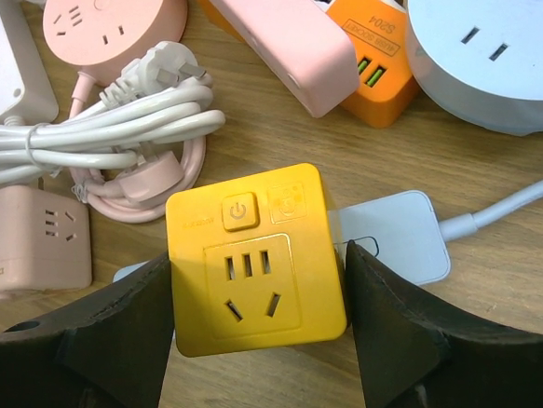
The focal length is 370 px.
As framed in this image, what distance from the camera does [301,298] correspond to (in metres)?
0.112

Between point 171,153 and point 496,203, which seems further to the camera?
point 171,153

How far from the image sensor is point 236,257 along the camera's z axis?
4.72 inches

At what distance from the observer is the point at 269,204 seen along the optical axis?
0.121 m

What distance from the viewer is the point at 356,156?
0.644 ft

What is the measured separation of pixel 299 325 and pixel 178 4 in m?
0.224

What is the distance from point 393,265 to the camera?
0.166 metres

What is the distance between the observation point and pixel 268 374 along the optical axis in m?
0.189

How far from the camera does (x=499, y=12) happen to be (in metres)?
0.132

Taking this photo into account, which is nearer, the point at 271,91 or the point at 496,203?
the point at 496,203

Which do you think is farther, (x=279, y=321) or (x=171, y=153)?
(x=171, y=153)

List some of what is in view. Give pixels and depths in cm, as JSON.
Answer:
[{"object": "orange strip", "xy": [373, 62], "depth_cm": 18.2}, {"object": "yellow cube socket", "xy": [254, 261], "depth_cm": 11.8}]

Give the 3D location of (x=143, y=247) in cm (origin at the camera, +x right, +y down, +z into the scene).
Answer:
(-7.7, 2.6, 22.2)

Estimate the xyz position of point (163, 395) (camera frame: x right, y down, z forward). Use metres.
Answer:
(-0.060, 0.107, 0.203)

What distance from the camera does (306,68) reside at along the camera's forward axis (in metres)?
0.151

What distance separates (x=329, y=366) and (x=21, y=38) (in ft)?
1.002

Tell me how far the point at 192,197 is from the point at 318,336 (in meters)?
0.062

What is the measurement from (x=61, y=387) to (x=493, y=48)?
162 millimetres
